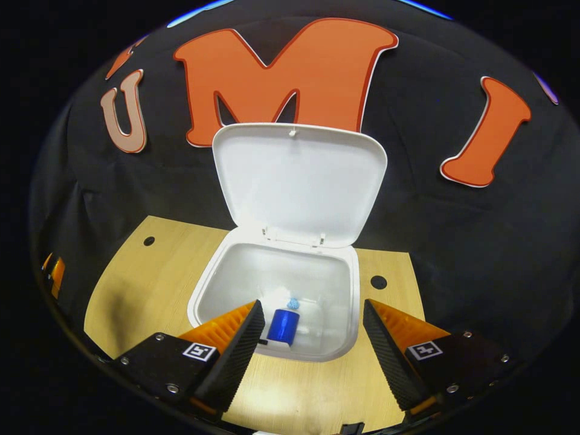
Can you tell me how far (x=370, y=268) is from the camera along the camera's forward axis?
0.54 meters

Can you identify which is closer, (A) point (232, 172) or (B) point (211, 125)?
(A) point (232, 172)

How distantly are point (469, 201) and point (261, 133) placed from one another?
0.46 metres

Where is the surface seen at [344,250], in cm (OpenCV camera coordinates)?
(8.1, 5.6, 27.6)

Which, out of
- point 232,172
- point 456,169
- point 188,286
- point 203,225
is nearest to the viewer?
point 232,172

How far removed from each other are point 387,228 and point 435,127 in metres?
0.33

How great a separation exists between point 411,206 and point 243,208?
1.155 feet

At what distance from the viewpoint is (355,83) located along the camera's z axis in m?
0.19

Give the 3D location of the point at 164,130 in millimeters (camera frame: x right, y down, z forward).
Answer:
(-277, -211, 309)

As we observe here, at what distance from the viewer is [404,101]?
0.640ft

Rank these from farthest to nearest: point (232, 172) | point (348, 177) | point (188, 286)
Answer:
point (188, 286) > point (232, 172) > point (348, 177)

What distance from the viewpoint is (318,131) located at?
0.501 feet

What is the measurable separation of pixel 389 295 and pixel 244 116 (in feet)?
1.97

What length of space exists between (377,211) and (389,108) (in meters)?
0.27

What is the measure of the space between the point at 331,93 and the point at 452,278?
0.71 meters

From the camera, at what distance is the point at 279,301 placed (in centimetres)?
43.0

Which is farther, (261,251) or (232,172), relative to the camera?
(261,251)

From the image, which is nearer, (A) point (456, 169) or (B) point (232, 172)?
(B) point (232, 172)

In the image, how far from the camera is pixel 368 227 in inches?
18.93

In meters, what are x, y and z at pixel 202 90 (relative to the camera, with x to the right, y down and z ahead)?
(-0.152, -0.235, 0.228)

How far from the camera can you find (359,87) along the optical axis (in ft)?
0.64

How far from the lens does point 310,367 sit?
0.31m

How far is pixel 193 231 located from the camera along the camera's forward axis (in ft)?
2.13
